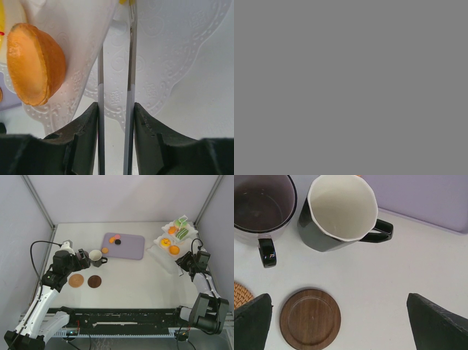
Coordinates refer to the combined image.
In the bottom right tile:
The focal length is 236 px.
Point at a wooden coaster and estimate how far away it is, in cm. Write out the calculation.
Position in the image: (310, 320)
Opposite edges: (279, 320), (340, 320)
Span in the image = 340 - 279 = 61 px
Actual span ≈ 8.9 cm
Depth = focal length * actual span / span in the image = 236 * 8.9 / 61 = 34.4 cm
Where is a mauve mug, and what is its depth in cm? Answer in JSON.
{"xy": [253, 198], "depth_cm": 32.9}
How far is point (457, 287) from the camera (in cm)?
44.7
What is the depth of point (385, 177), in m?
0.417
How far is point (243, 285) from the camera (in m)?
0.318
